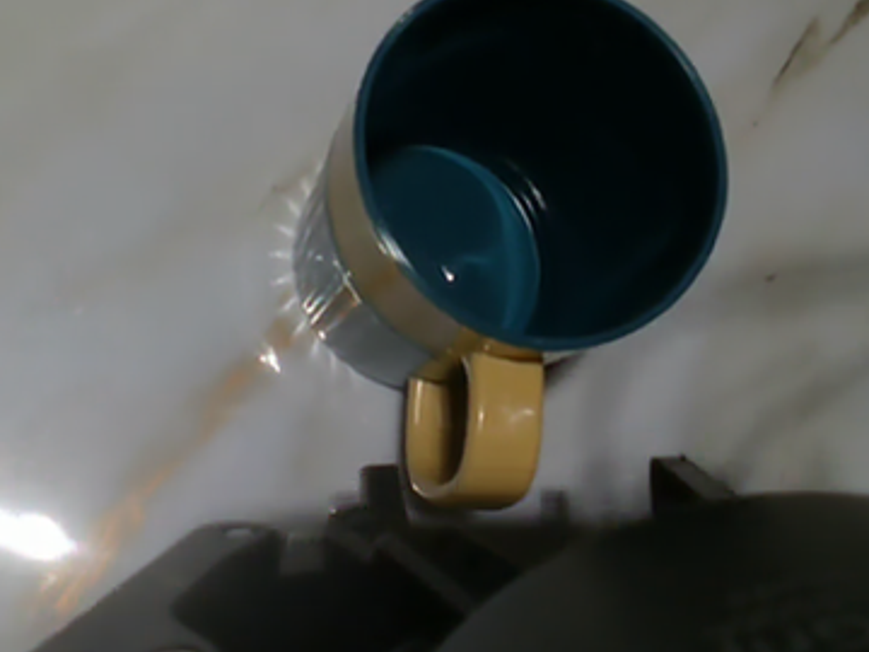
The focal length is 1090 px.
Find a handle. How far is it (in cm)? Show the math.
Position in the image: (476, 426)
Opposite edges: (474, 353), (474, 505)
Apparent size = 505 - 353 = 152 px
Real size ≈ 3.4 cm
Distance from the camera = focal length × real size / apparent size = 1090 × 3.4 / 152 = 24.4 cm
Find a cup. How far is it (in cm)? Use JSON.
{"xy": [512, 216], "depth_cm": 33.4}
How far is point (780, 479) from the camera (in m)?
0.330
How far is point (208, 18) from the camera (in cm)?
33.3
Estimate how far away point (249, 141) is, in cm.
32.5
